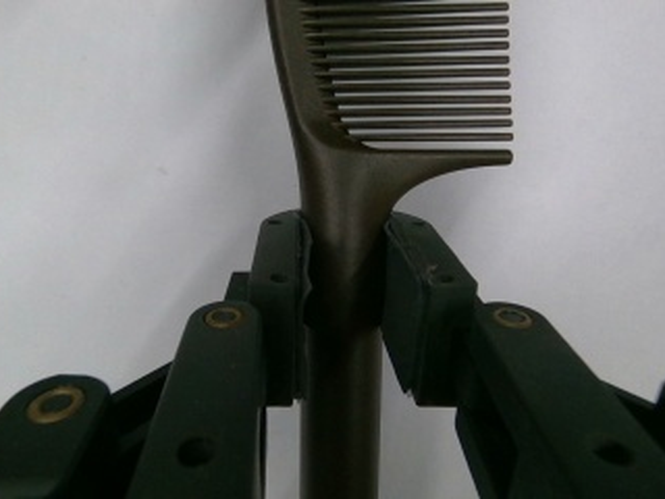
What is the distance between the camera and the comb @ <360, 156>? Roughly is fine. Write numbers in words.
Ten centimetres
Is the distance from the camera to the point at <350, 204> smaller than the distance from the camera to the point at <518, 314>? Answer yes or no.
No
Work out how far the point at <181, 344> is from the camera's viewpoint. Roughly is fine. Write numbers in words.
Seven centimetres
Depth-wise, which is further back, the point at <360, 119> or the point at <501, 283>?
The point at <501, 283>
